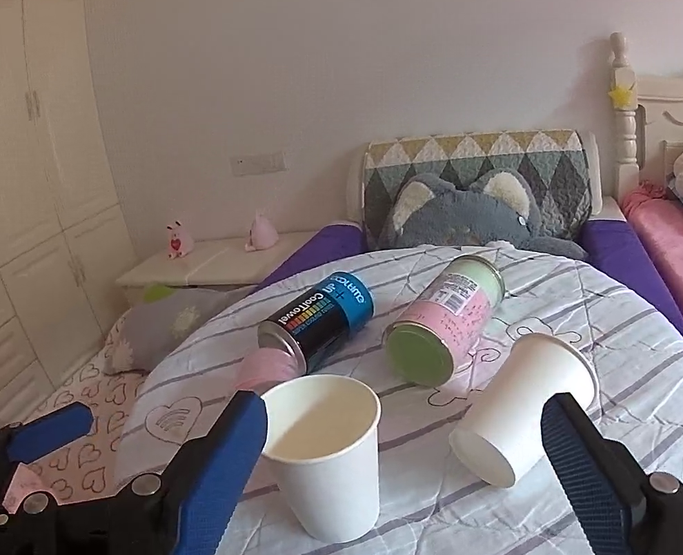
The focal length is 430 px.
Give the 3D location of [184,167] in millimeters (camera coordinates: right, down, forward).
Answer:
(-705, -482, 1760)

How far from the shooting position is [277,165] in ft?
5.19

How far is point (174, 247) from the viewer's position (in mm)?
1752

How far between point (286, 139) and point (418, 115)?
1.651 ft

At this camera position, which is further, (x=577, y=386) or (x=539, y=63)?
(x=539, y=63)

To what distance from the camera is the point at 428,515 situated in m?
0.23

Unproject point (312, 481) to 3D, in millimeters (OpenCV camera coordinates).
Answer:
(-17, 101, 195)

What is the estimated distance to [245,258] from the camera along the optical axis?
5.009 feet

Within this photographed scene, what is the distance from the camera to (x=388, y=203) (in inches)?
49.08

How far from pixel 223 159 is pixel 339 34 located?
2.270 ft

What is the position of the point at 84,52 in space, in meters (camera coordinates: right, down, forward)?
(-1.363, -1.137, 1.666)

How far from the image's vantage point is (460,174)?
3.763ft

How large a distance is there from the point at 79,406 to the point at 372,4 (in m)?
1.41

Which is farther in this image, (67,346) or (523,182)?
(67,346)

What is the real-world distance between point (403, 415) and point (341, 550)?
13.0 cm

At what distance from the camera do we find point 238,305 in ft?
1.92

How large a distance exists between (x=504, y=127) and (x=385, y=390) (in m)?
1.13

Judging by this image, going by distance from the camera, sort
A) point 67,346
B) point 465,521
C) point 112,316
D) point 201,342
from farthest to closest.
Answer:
point 112,316, point 67,346, point 201,342, point 465,521

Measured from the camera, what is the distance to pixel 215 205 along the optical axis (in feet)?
5.82

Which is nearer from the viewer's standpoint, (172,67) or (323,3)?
(323,3)

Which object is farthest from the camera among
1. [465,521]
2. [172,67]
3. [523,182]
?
[172,67]

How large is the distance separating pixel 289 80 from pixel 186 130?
54.6cm

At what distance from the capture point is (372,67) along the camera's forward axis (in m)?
1.29
